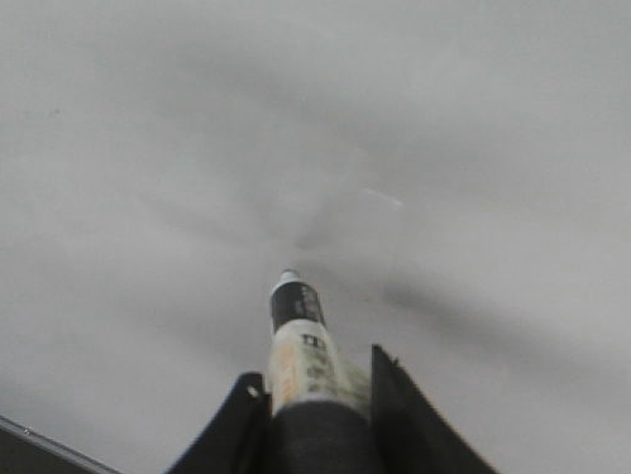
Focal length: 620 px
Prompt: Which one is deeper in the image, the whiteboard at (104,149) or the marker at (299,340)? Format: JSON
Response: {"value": "whiteboard"}

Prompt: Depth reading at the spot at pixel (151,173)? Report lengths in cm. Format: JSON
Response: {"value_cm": 22.1}

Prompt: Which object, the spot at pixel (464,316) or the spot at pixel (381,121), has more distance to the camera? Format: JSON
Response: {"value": "spot at pixel (464,316)"}

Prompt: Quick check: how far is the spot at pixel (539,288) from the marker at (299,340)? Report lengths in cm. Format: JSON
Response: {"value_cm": 9.8}

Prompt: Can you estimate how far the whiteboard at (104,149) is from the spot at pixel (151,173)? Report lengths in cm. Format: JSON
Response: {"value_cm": 1.9}

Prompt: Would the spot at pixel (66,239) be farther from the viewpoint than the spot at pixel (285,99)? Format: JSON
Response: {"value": true}

